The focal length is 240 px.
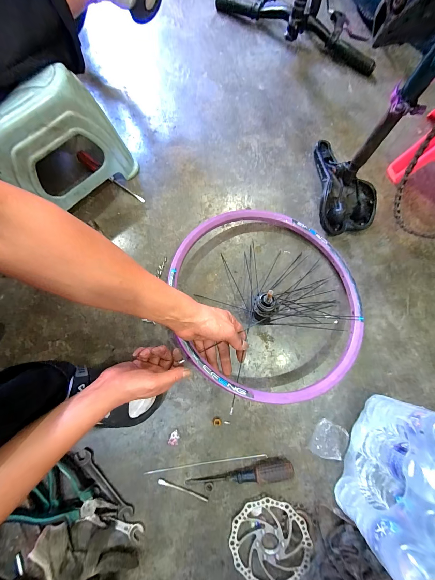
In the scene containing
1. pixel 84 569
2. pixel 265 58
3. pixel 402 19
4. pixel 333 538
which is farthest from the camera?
pixel 265 58

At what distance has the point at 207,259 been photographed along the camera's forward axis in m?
0.576

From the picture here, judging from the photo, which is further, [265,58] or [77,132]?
[265,58]

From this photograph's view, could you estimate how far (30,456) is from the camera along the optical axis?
11.21 inches

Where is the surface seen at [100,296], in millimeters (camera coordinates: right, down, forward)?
(-141, 8, 284)

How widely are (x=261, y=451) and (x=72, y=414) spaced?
0.379 metres

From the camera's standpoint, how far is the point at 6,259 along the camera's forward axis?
0.225 meters

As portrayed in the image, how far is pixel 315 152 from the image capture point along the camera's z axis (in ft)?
2.003

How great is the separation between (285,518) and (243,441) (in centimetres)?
15.6

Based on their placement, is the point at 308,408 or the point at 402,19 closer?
the point at 402,19

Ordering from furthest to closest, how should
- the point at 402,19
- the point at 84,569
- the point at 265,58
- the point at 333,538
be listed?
the point at 265,58 → the point at 333,538 → the point at 84,569 → the point at 402,19

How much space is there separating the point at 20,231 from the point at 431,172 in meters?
0.912

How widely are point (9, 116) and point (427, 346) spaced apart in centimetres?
93.9

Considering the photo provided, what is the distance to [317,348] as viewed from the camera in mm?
543

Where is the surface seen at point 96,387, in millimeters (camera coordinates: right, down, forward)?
(-183, 148, 358)

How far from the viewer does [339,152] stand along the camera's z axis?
0.666 meters

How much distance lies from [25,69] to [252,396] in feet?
2.161

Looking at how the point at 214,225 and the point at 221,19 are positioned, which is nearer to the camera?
the point at 214,225

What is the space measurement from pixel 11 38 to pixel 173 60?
0.477 metres

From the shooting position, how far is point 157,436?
49.9cm

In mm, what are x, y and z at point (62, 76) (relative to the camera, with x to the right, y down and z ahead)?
(-269, -371, 410)

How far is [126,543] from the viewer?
454 mm

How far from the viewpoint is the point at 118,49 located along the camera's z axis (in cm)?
73.7
